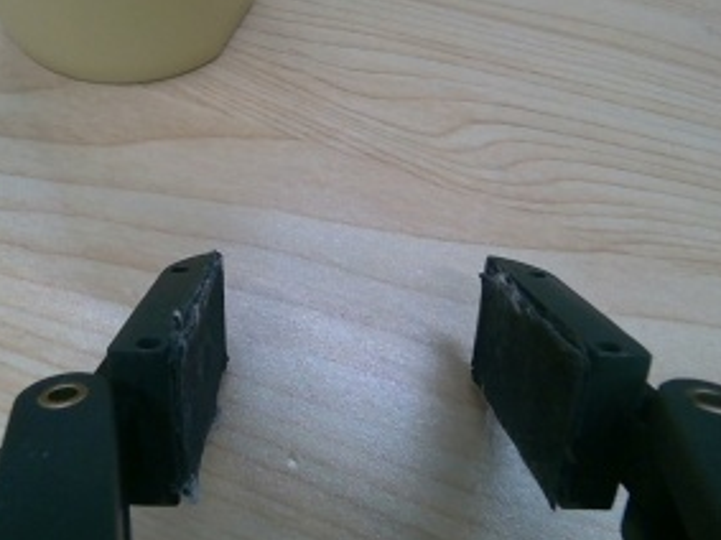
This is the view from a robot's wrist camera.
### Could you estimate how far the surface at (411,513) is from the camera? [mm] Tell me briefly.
Looks like 98 mm.

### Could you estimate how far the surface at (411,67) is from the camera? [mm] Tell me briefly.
Looks like 156 mm.

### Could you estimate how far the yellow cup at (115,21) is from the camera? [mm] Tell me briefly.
Looks like 123 mm.

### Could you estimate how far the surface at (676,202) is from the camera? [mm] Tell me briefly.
Looks like 143 mm.

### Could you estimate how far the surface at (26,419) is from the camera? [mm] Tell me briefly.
Looks like 58 mm.

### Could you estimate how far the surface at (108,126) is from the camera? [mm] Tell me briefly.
Looks like 133 mm.

